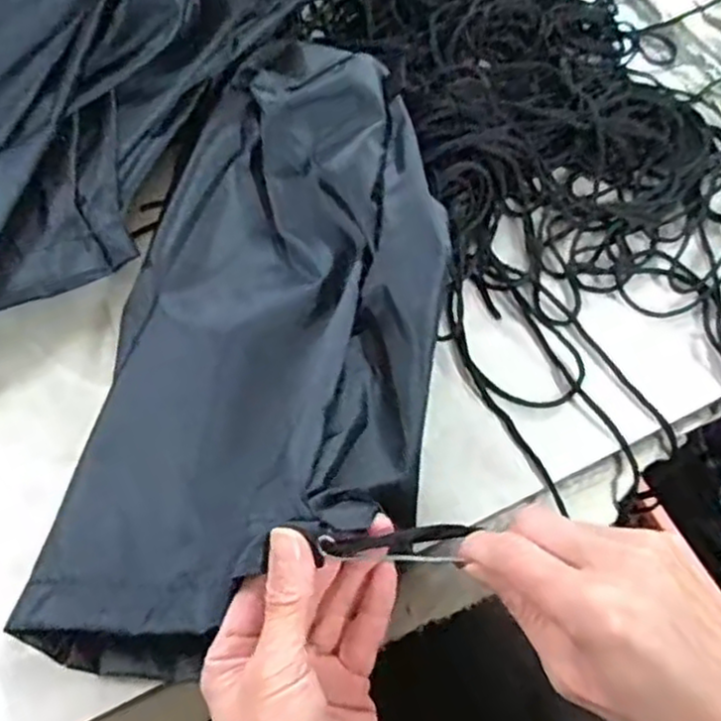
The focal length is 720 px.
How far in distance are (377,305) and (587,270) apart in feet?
0.549

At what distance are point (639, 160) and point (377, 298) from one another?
9.80 inches

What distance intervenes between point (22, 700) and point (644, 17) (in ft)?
2.228

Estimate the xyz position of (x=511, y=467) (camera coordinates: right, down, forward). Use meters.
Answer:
(0.090, 0.066, 0.441)

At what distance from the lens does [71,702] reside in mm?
373

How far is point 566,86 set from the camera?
554 mm

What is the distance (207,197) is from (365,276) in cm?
15.4

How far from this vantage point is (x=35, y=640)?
38.0 centimetres

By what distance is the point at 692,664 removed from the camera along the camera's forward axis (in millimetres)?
260

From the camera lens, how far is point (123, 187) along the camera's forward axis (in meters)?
0.532

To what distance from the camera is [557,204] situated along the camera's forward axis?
528 millimetres

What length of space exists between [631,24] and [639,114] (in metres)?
0.129

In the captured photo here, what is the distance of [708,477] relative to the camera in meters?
0.807

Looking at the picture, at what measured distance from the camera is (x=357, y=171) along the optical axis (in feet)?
1.589

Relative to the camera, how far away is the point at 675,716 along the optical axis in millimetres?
259

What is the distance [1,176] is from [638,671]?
1.535 feet

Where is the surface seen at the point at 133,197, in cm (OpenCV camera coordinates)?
(-17.1, -11.9, 53.5)

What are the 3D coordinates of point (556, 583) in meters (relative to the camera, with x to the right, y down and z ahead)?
(0.072, 0.084, 0.268)
